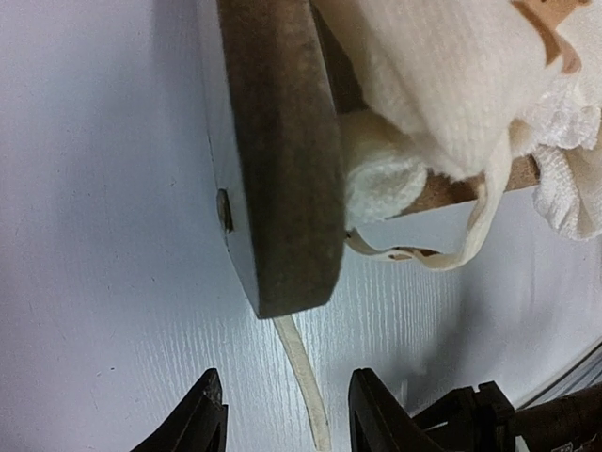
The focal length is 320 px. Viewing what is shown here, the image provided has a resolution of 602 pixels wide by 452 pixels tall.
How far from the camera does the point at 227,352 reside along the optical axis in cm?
18.0

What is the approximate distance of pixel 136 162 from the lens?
0.170 metres

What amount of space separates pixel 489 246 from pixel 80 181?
11.81 inches

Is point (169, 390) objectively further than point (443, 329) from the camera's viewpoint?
No

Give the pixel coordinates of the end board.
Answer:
[283,160]

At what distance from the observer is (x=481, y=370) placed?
22.9 cm

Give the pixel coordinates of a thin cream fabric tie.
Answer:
[303, 372]

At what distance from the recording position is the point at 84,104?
161 millimetres

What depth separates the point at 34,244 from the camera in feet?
0.501

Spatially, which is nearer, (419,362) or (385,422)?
(385,422)

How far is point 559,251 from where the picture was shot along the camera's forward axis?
0.258 metres

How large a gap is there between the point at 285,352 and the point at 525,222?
24.0cm

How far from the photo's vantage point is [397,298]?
207 millimetres

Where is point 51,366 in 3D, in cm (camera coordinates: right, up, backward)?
(-15.6, -9.5, -15.2)

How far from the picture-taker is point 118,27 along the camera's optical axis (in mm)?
165

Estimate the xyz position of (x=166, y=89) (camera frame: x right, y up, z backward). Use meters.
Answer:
(-0.076, 0.079, -0.174)

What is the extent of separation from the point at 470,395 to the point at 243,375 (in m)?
0.162

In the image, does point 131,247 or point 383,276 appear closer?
point 131,247

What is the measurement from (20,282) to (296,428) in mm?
208
